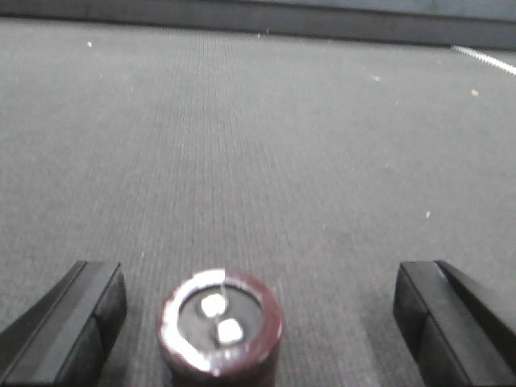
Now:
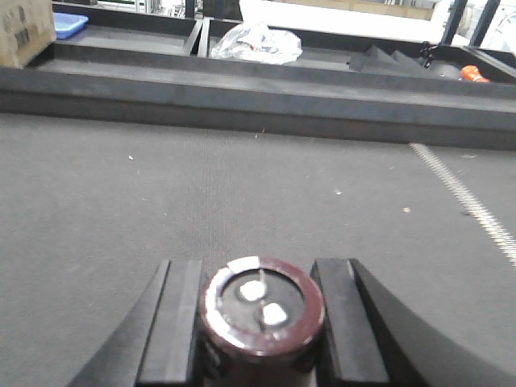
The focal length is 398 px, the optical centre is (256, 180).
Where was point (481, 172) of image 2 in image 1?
out of view
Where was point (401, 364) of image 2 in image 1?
on the gripper
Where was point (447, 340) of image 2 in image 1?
out of view
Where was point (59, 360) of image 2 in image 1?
out of view
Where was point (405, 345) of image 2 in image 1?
on the gripper
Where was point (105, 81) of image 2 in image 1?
out of view
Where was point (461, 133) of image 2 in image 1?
out of view
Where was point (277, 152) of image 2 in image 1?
[288, 49]
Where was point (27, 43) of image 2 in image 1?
out of view
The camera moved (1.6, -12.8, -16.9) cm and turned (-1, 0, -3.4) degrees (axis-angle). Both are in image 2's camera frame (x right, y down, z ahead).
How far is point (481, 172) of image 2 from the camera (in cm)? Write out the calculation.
Same point in image 1: out of view, so can't triangulate
Depth by eye ≈ 72.5 cm
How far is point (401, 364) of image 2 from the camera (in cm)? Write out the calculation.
Same point in image 1: it moves with the camera, so can't triangulate
Depth by eye ≈ 7.4 cm
